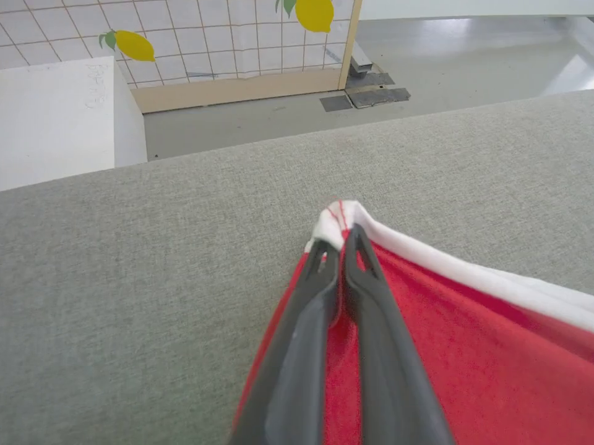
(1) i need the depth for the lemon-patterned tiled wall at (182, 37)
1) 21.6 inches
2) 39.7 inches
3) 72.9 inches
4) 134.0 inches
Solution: 1)
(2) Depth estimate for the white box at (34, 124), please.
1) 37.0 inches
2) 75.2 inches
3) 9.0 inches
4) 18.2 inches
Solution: 4)
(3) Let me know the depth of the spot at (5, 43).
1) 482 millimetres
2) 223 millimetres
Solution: 1)
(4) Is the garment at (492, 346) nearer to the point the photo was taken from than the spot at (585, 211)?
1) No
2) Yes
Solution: 2)
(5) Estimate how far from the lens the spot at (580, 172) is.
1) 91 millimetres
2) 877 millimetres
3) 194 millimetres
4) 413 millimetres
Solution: 3)
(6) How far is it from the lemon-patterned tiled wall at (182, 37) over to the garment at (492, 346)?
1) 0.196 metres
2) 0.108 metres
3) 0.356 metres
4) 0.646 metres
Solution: 4)
